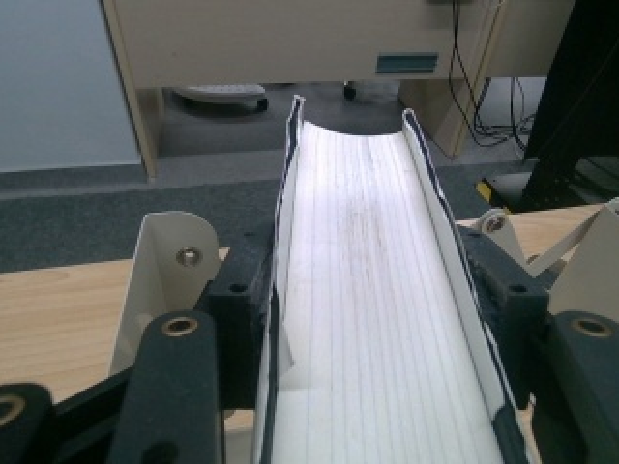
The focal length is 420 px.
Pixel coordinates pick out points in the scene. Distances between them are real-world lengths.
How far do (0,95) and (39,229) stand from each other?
1.358ft

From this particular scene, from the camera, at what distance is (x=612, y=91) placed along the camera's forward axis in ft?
3.96

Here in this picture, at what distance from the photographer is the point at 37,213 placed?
1338 mm

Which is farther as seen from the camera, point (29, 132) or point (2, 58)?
point (29, 132)

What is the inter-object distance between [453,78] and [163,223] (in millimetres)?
1577

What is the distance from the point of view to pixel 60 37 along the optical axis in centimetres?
118.8

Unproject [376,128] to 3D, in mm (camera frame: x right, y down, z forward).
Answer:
(297, -460, 1863)

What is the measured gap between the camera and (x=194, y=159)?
5.281 feet

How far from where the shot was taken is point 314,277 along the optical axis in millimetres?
90

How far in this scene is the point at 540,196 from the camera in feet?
4.84

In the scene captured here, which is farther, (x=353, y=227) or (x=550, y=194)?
(x=550, y=194)

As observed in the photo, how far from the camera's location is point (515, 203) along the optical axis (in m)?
1.48

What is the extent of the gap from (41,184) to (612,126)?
1874mm

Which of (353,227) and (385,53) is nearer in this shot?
(353,227)

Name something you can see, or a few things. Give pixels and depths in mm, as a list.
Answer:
- book (366, 252): 96 mm

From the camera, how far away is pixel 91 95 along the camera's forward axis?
1.31 meters

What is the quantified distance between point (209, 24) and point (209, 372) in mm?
1376

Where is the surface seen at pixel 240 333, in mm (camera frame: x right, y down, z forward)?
(-12, 18, 75)
